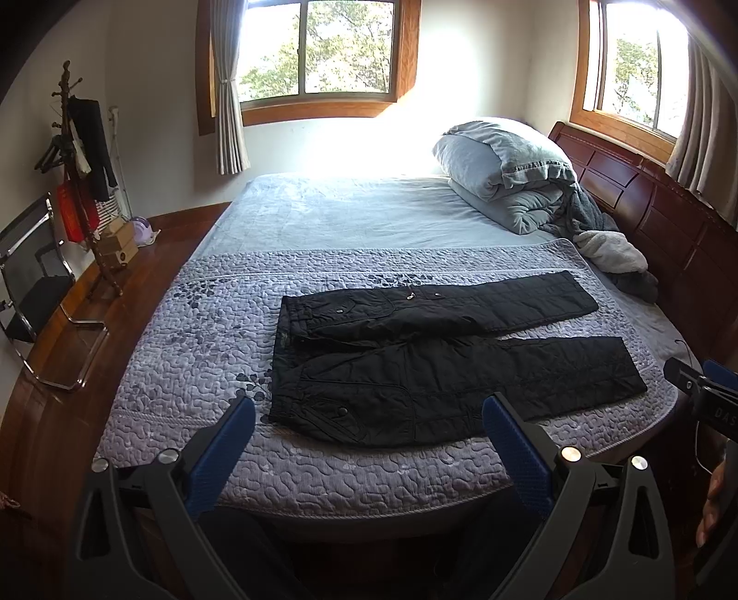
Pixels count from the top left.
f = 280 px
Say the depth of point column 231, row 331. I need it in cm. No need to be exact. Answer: 62 cm
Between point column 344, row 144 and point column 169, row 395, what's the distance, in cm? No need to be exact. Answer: 209 cm
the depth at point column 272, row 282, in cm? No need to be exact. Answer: 77 cm
